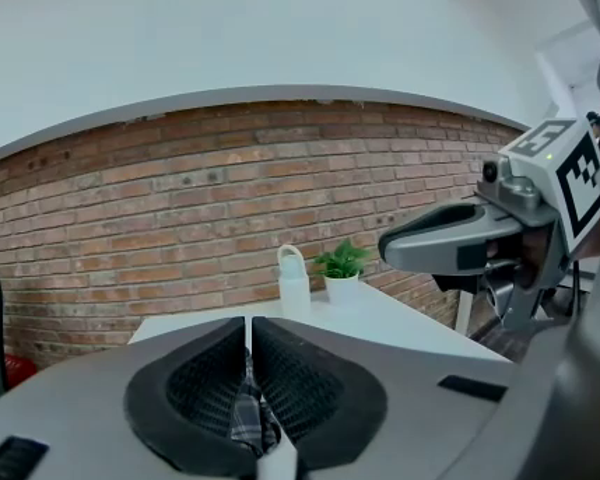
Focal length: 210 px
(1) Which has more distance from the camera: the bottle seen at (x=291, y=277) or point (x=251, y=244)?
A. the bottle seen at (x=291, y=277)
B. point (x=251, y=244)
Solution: B.
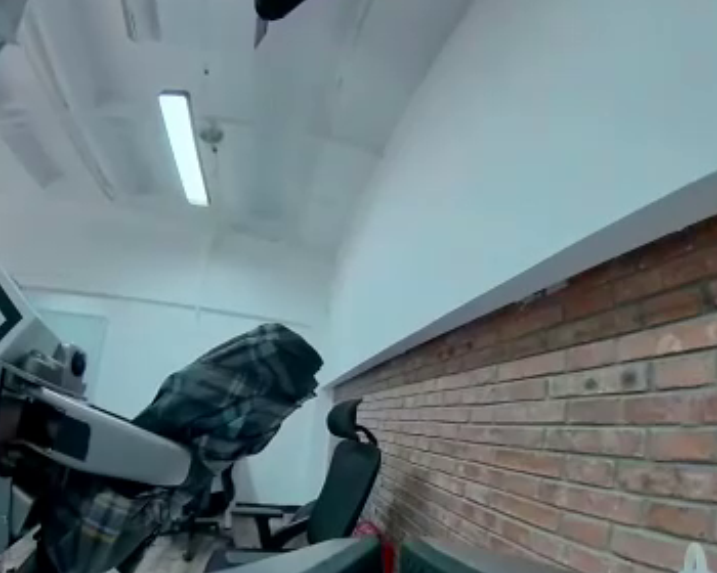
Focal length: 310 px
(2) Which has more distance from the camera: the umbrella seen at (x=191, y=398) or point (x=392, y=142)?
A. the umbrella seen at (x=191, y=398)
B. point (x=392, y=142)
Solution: B.
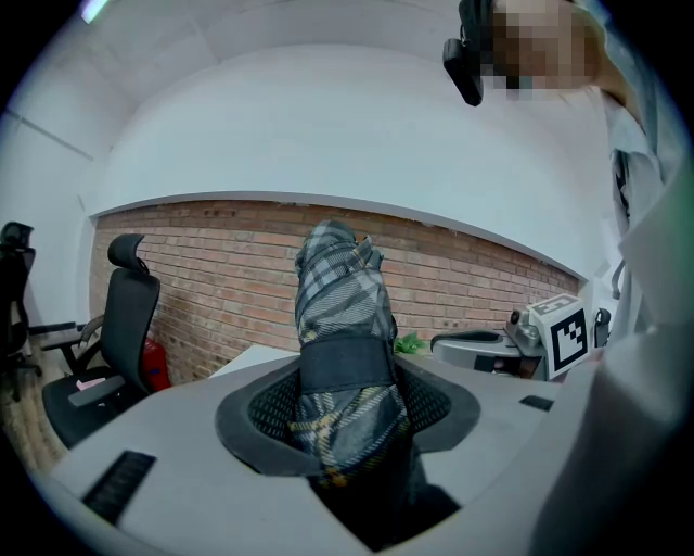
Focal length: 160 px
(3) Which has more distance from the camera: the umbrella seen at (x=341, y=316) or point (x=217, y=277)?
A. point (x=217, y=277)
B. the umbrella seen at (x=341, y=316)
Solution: A.
